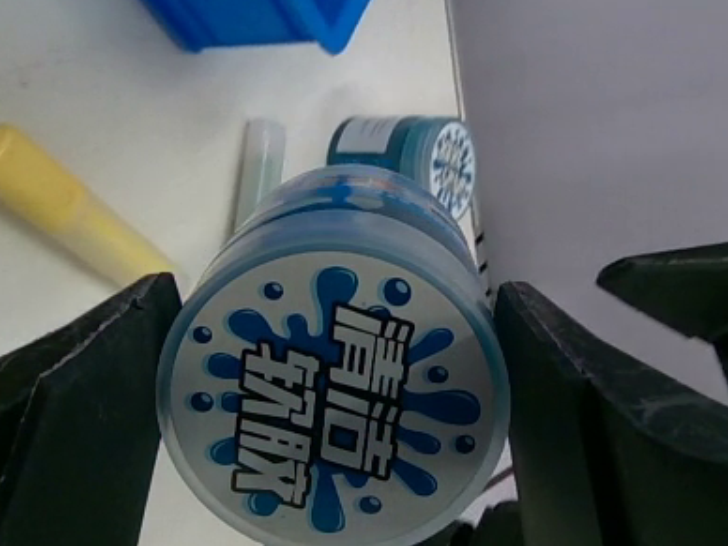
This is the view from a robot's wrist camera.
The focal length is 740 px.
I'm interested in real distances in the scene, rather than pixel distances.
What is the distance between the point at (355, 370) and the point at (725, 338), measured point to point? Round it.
17cm

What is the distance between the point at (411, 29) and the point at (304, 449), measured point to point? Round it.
43cm

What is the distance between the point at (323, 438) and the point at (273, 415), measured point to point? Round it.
1cm

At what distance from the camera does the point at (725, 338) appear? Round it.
25cm

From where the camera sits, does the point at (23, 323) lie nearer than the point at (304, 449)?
No

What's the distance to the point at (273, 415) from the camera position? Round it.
14cm

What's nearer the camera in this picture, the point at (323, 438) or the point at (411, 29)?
The point at (323, 438)

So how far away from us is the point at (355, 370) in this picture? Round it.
13cm

